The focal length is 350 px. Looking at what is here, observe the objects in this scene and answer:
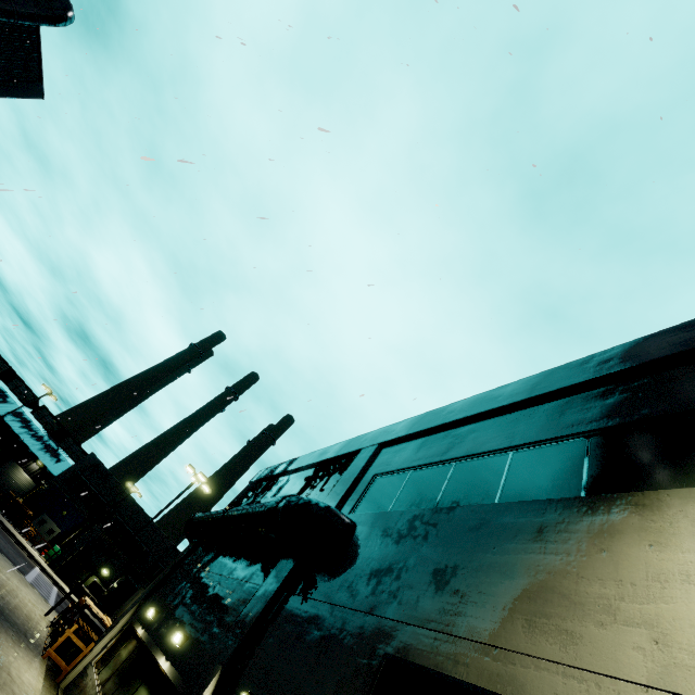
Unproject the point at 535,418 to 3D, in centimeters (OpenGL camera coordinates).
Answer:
(407, -154, -750)

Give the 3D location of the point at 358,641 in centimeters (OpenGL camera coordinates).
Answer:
(19, -477, -565)

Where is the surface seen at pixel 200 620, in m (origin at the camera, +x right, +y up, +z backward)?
(-4.26, -7.91, -10.07)

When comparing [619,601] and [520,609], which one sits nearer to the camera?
[619,601]

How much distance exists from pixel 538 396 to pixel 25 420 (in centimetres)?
6585

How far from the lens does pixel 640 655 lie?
330 cm

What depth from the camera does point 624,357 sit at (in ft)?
22.3

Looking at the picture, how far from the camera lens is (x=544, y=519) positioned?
5246 millimetres

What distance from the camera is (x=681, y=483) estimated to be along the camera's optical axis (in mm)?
4492

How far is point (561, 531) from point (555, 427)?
8.03 feet

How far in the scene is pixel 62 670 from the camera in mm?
14258

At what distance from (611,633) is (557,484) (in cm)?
244

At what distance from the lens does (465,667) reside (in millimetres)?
4242

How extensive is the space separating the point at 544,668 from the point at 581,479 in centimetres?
281

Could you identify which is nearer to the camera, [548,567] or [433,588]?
[548,567]

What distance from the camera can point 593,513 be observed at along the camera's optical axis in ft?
15.8

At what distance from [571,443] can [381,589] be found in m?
4.36

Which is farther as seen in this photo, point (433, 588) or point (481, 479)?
point (481, 479)

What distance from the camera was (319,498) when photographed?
11.8 m

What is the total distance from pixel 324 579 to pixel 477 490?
393 centimetres

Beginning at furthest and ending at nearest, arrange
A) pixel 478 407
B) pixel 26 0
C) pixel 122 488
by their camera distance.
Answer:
pixel 122 488 > pixel 26 0 > pixel 478 407

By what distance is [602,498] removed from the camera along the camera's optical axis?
4902 mm

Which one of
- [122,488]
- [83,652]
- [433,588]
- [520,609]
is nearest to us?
[520,609]
